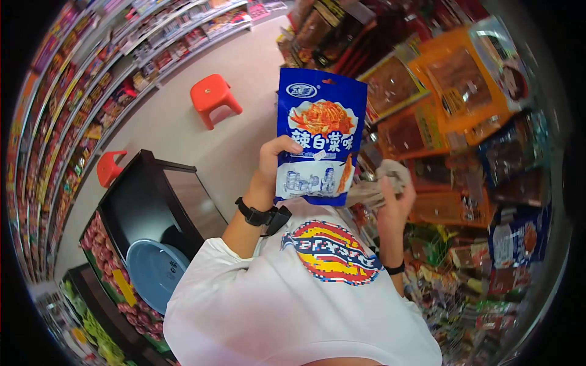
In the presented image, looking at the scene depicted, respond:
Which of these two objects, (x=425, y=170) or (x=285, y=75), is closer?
(x=285, y=75)

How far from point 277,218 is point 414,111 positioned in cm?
50.0

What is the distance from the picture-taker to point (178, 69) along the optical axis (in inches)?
57.66

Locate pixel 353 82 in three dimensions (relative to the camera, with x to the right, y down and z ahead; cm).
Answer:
(10.7, -17.0, 28.4)

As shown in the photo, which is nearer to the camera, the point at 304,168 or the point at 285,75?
the point at 285,75

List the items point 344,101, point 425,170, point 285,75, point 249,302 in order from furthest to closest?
point 425,170, point 344,101, point 285,75, point 249,302

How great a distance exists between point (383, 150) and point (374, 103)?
21.2cm

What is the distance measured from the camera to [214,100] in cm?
125.8

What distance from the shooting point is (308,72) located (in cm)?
26.5

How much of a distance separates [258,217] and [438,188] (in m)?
0.568

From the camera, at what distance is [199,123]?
158.9 cm

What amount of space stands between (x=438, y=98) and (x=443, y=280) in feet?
3.418

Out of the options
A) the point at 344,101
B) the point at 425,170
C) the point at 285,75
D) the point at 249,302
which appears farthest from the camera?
the point at 425,170

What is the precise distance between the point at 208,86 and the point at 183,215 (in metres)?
0.986

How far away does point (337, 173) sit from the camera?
1.107ft

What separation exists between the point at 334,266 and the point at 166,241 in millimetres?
932

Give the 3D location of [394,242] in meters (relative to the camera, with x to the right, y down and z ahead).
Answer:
(0.205, 0.125, 0.319)

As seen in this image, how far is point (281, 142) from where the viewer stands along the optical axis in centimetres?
28.0

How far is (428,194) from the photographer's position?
1.706 feet

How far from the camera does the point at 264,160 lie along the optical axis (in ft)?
0.988

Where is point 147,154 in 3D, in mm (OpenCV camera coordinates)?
(-783, -137, 785)

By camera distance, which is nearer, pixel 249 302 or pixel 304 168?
pixel 249 302

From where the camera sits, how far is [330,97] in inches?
11.10
